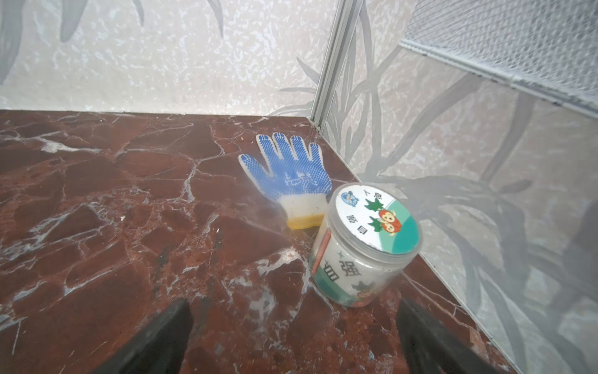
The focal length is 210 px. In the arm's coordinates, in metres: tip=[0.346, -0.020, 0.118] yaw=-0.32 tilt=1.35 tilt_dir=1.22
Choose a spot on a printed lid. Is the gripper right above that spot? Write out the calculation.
Printed lid: at (365, 246)
Where the gripper would land: below the picture
Gap right in the picture ≈ 0.062 m
Gap up in the picture ≈ 0.056 m
Picture right, in the arm's axes = (cos(yaw), sin(yaw)) = (cos(-0.32), sin(-0.32)) = (0.949, -0.315)
Picture up, in the arm's axes = (-sin(yaw), cos(yaw)) = (0.315, 0.949)
Move = gap right × picture right + gap up × picture up = 0.062 × (0.949, -0.315) + 0.056 × (0.315, 0.949) = (0.076, 0.034) m
New position = tip + move = (0.346, -0.020) + (0.076, 0.034) = (0.422, 0.014) m
Length of the move = √(0.076² + 0.034²) = 0.083 m
Lined up (within 0.02 m)? 0.083 ≥ 0.02, so no
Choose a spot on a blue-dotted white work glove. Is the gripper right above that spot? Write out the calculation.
Blue-dotted white work glove: at (291, 175)
Where the gripper would land: below the picture
Gap right in the picture ≈ 0.018 m
Gap up in the picture ≈ 0.235 m
Picture right, in the arm's axes = (cos(yaw), sin(yaw)) = (cos(-0.32), sin(-0.32)) = (0.949, -0.315)
Picture up, in the arm's axes = (-sin(yaw), cos(yaw)) = (0.315, 0.949)
Move = gap right × picture right + gap up × picture up = 0.018 × (0.949, -0.315) + 0.235 × (0.315, 0.949) = (0.091, 0.217) m
New position = tip + move = (0.346, -0.020) + (0.091, 0.217) = (0.437, 0.197) m
Length of the move = √(0.091² + 0.217²) = 0.235 m
Lined up (within 0.02 m)? 0.235 ≥ 0.02, so no
